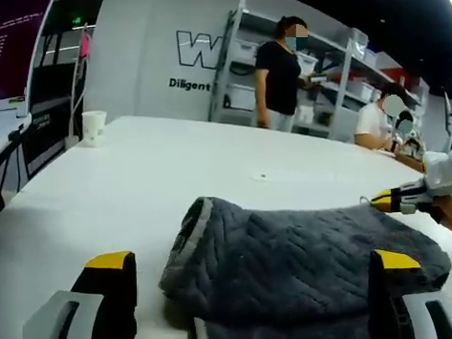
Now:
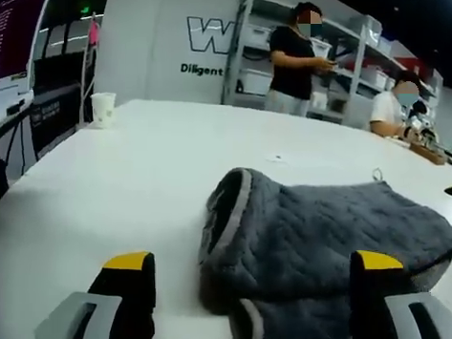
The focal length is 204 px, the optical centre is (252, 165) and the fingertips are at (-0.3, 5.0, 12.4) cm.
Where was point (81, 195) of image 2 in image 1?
[74, 213]
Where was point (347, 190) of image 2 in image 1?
[332, 214]
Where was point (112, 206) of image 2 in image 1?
[103, 224]
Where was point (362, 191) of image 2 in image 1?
[349, 215]
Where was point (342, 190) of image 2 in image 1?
[326, 214]
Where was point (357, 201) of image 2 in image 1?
[341, 226]
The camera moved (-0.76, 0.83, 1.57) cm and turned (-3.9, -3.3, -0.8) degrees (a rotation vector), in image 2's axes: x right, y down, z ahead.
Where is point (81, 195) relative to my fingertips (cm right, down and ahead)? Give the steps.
In image 1: (74, 213)
Lens distortion: too large to triangulate
Estimated depth ≈ 18.8 cm
Right of the camera ≈ -21.6 cm
Down from the camera ≈ 3.7 cm
Offset = (right, down, depth) - fingertips = (-21.6, 3.7, 18.8) - (-0.3, 5.0, 12.4) = (-21.3, -1.3, 6.4) cm
Between the fingers? no
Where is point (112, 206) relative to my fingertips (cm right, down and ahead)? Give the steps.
In image 1: (103, 224)
Lens distortion: too large to triangulate
Estimated depth ≈ 19.0 cm
Right of the camera ≈ -16.1 cm
Down from the camera ≈ 4.7 cm
Offset = (right, down, depth) - fingertips = (-16.1, 4.7, 19.0) - (-0.3, 5.0, 12.4) = (-15.8, -0.3, 6.6) cm
Between the fingers? no
